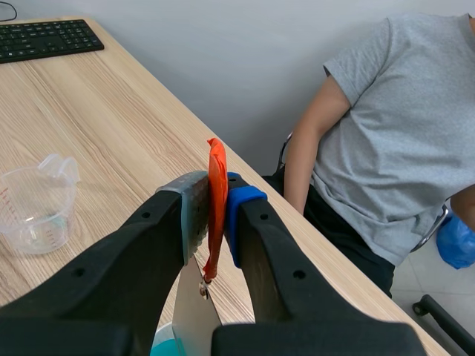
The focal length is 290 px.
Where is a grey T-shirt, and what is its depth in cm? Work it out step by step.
Pixel: (398, 155)
Opposite edges: (393, 18), (393, 263)
Apparent size = 263 - 18 = 245 px
Actual size: about 60.6 cm
Distance from the camera = focal length * actual size / apparent size = 290 * 60.6 / 245 = 71.7 cm
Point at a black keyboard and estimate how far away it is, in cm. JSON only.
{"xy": [24, 41], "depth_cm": 61.8}
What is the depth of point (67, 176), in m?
0.384
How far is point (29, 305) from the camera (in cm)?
5.4
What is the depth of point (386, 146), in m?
0.691
